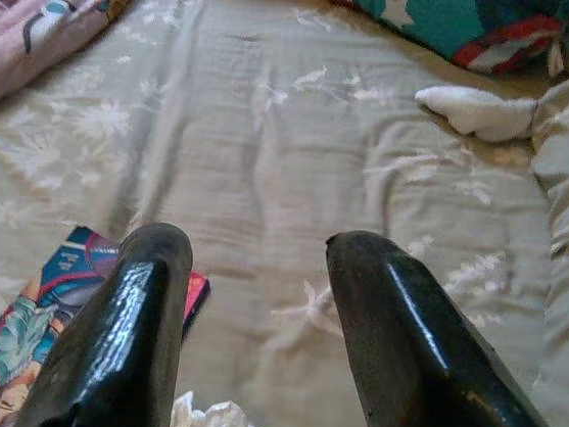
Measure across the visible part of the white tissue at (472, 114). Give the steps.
Physical size ≈ 5.5 cm
Edges: (470, 132), (477, 90)
Apparent size = √((477 - 470)² + (132 - 90)²) = 43 px
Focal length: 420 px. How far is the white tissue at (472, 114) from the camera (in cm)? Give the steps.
Distance = focal length × physical size / apparent size = 420 × 5.5 / 43 = 53.7 cm
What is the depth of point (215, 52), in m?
0.666
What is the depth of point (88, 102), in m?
0.574
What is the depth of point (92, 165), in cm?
49.5
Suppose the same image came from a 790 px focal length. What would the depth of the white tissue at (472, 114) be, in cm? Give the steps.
Distance = focal length × physical size / apparent size = 790 × 5.5 / 43 = 101.0 cm
